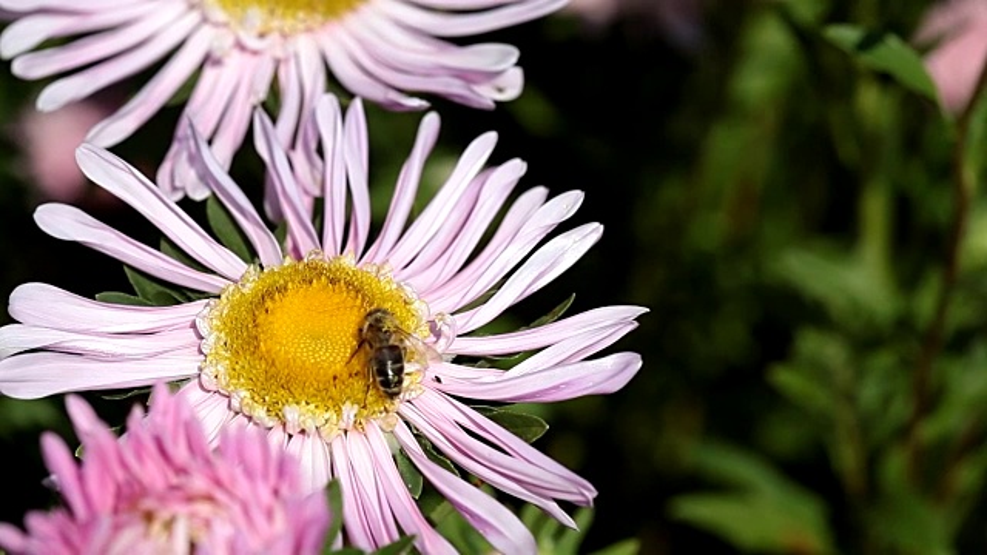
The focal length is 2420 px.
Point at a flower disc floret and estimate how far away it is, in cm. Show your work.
Position in the image: (306, 343)
Edges: (205, 356), (426, 327)
Span in pixels = √((426 − 205)² + (356 − 327)²) = 223 px
True span ≈ 3.1 cm
Distance from the camera = focal length × true span / span in pixels = 2420 × 3.1 / 223 = 33.6 cm
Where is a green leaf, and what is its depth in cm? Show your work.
Position in the image: (884, 56)
Edges: (828, 25), (938, 97)
Span in pixels = √((938 − 828)² + (97 − 25)²) = 131 px
True span ≈ 2.0 cm
Distance from the camera = focal length × true span / span in pixels = 2420 × 2.0 / 131 = 36.9 cm
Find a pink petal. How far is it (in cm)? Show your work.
Position in the image: (552, 381)
Edges: (432, 387), (639, 369)
Span in pixels = √((639 − 432)² + (387 − 369)²) = 208 px
True span ≈ 2.7 cm
Distance from the camera = focal length × true span / span in pixels = 2420 × 2.7 / 208 = 31.4 cm
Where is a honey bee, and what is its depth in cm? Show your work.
Position in the image: (389, 350)
Edges: (377, 309), (400, 393)
Span in pixels = √((400 − 377)² + (393 − 309)²) = 87 px
True span ≈ 1.2 cm
Distance from the camera = focal length × true span / span in pixels = 2420 × 1.2 / 87 = 33.4 cm
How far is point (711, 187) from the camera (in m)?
0.513
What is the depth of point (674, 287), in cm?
49.8
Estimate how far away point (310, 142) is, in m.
0.360
